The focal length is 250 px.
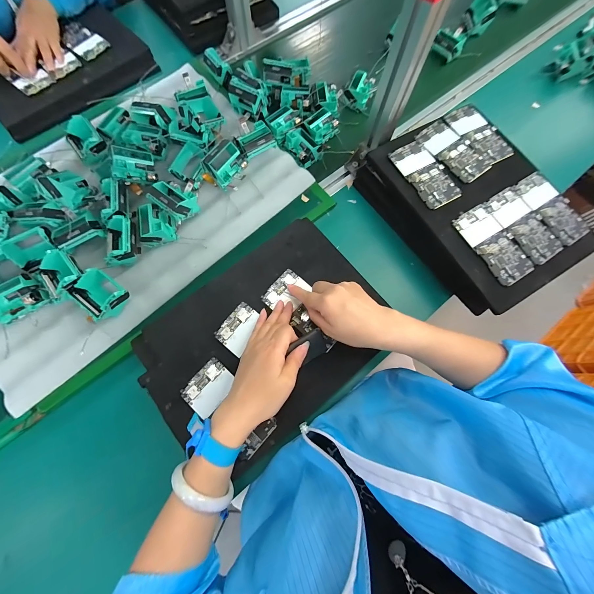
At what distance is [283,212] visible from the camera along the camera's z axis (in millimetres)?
483

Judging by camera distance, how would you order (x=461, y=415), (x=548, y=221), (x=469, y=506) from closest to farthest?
(x=469, y=506) < (x=461, y=415) < (x=548, y=221)

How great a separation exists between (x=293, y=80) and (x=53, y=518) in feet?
2.913

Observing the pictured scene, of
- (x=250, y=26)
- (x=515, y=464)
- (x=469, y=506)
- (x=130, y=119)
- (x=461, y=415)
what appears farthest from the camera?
(x=250, y=26)

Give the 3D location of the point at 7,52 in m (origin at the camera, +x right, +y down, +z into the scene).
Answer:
(-0.541, -0.458, 0.469)

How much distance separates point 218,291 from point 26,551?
0.431m

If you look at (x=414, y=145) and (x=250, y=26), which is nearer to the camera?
(x=414, y=145)

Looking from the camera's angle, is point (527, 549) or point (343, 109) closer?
point (527, 549)

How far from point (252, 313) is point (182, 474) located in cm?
20.5

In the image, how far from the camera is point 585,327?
3.230ft

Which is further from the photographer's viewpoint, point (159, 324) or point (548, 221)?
point (548, 221)

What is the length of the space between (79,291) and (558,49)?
3.612ft

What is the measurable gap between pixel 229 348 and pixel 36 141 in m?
0.600

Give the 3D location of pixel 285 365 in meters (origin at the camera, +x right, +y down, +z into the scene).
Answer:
(-0.013, 0.081, 0.299)

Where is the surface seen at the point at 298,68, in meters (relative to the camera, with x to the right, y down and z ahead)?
(0.002, -0.494, 0.541)

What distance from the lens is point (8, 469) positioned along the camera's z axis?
1.169 feet

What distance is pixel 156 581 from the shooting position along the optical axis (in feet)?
0.739

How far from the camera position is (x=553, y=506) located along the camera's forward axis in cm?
15.8

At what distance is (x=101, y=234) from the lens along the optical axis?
411 millimetres

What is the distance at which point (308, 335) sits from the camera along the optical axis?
0.326 meters

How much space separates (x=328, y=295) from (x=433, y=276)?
256mm

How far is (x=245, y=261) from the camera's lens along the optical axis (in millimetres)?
408

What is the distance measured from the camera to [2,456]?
357mm
